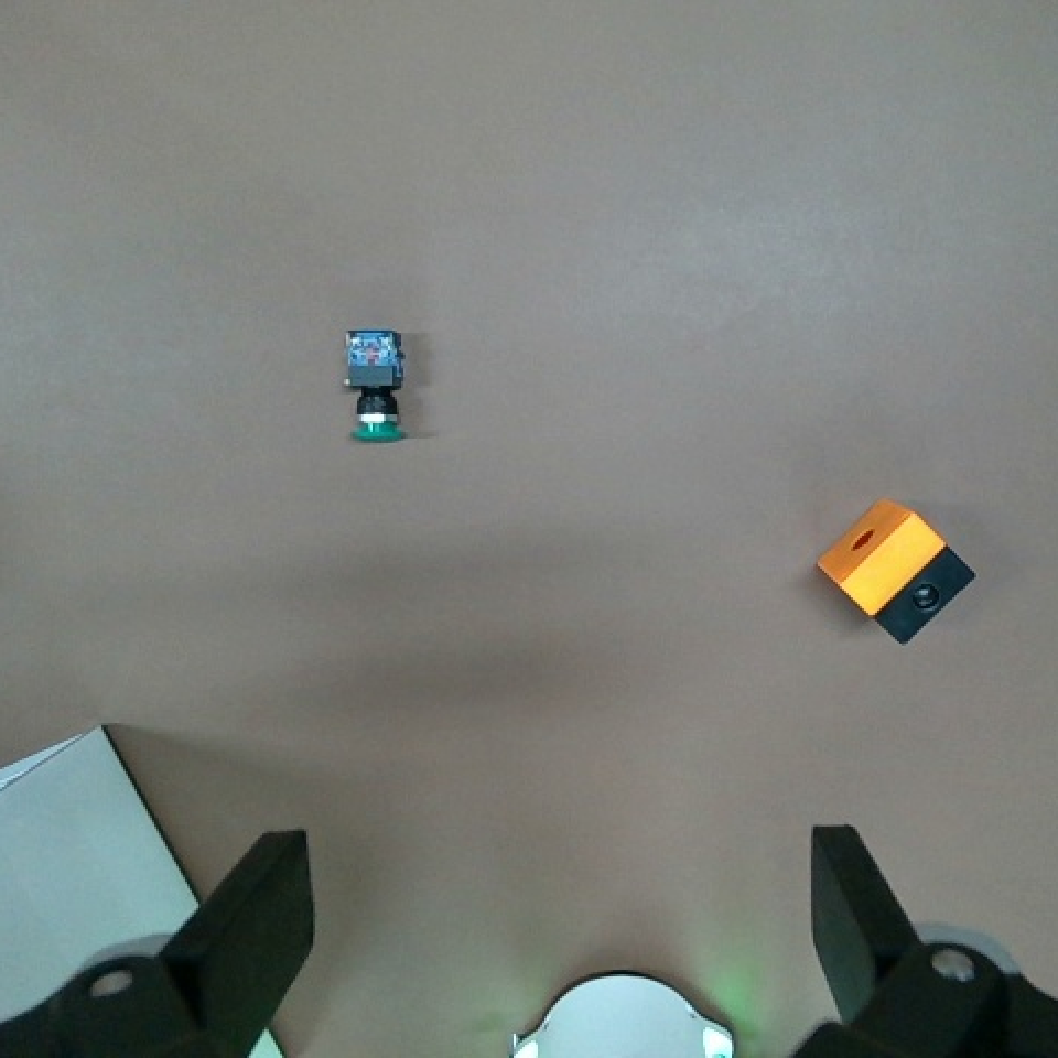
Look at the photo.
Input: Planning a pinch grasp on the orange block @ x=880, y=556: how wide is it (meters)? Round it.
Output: 0.07 m.
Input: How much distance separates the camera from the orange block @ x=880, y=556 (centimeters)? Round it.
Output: 59 cm.
